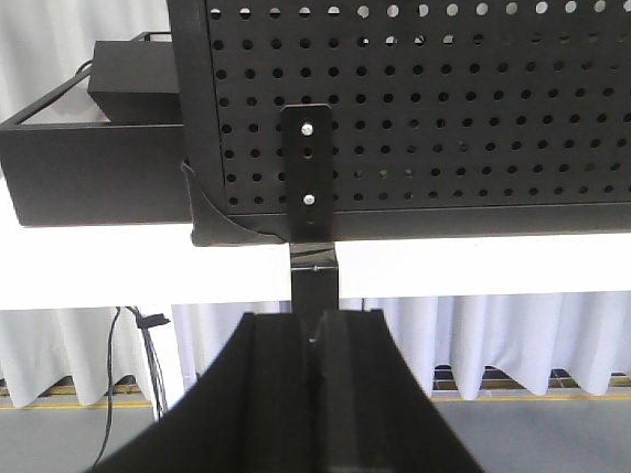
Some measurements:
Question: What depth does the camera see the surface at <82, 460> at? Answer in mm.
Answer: I'd estimate 1238 millimeters.

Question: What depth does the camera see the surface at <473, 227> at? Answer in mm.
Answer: I'd estimate 361 millimeters.

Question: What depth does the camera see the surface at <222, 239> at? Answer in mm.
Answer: I'd estimate 359 millimeters.

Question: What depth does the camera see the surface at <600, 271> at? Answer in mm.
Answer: I'd estimate 353 millimeters.

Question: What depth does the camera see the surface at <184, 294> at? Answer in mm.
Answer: I'd estimate 349 millimeters.

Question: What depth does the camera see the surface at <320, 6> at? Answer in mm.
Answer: I'd estimate 289 millimeters.

